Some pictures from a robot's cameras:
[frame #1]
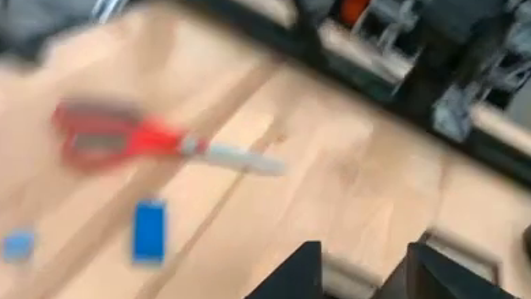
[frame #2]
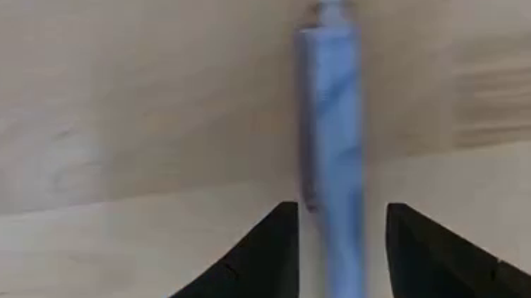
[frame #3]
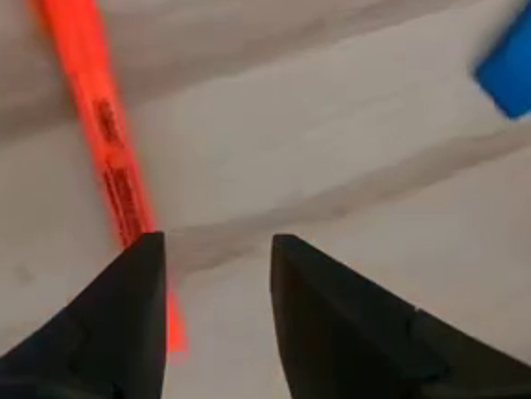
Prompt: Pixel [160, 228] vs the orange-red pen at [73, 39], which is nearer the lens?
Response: orange-red pen at [73, 39]

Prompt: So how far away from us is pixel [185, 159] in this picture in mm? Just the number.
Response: 150

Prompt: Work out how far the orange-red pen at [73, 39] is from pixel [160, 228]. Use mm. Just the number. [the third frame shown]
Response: 52

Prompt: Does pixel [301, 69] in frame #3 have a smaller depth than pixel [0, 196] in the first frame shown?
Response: Yes

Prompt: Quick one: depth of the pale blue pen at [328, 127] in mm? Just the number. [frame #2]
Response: 106

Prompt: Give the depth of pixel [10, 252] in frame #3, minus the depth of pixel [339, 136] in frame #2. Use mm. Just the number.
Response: 30

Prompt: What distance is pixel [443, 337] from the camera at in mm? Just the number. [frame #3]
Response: 73

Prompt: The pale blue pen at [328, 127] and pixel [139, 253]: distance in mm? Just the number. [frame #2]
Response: 59

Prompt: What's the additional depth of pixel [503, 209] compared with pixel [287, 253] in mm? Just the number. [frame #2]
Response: 36

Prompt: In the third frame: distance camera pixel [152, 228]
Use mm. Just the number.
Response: 145

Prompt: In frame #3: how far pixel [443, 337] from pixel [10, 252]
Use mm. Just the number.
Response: 102

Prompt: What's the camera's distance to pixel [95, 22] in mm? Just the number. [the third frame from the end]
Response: 503

